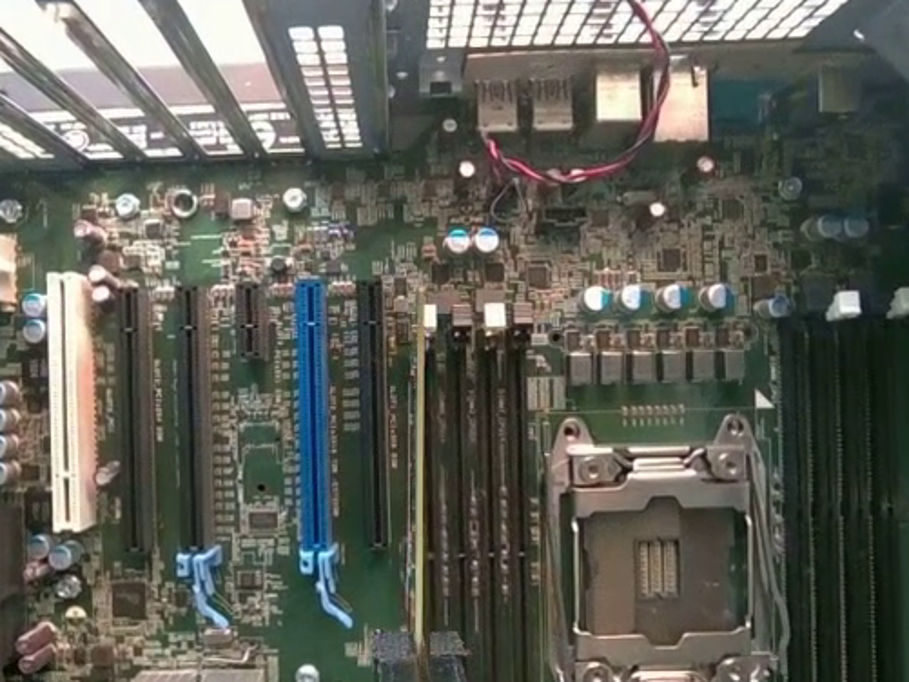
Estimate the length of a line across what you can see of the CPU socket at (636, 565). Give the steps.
Physical size ≈ 7.8 cm
Edges: (545, 567), (770, 564)
Size in pixels = √((770 - 545)² + (567 - 564)²) = 225 px
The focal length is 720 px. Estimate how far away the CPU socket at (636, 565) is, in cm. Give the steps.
Depth = focal length · physical size / size in pixels = 720 · 7.8 / 225 = 25.0 cm
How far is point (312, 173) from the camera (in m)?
0.25
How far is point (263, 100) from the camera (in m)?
0.20
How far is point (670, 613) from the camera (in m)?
0.24
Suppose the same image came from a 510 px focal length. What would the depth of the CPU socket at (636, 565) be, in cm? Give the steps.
Depth = focal length · physical size / size in pixels = 510 · 7.8 / 225 = 17.7 cm
